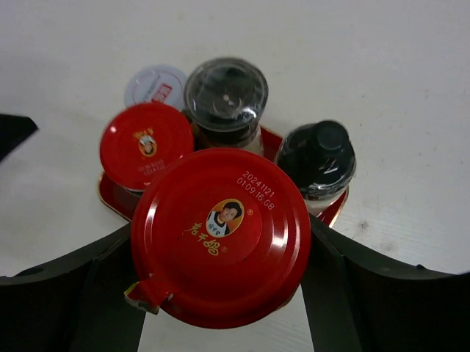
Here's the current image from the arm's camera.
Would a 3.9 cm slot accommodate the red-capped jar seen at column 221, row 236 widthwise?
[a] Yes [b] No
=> b
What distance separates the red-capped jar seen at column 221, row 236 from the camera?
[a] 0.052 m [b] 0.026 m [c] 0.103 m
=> c
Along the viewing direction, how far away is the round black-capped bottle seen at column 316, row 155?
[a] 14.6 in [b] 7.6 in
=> b
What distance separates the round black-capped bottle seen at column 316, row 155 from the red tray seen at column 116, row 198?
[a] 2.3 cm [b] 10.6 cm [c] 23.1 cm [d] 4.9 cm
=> c
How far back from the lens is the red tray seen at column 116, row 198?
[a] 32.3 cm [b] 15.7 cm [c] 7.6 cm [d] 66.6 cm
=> a
